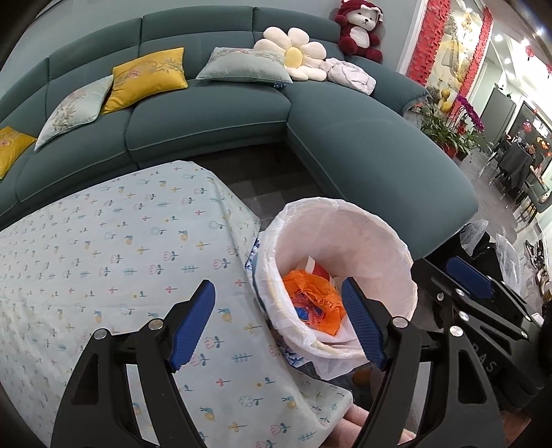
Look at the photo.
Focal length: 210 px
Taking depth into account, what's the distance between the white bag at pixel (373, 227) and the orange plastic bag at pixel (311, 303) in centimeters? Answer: 18.2
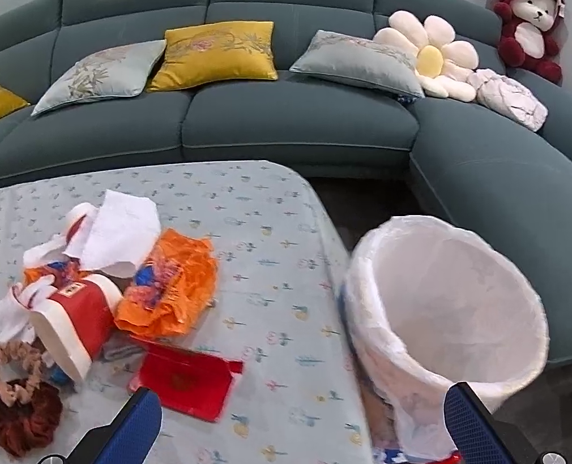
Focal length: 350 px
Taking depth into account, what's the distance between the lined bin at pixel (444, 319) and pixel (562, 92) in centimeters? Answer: 150.7
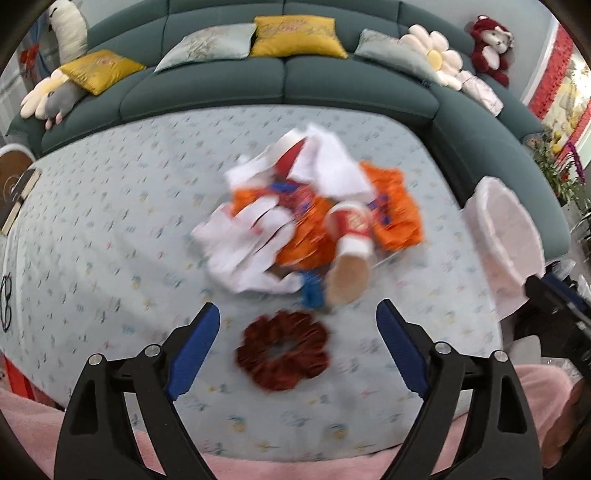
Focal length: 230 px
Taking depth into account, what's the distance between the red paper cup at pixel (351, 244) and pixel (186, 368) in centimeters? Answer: 13.5
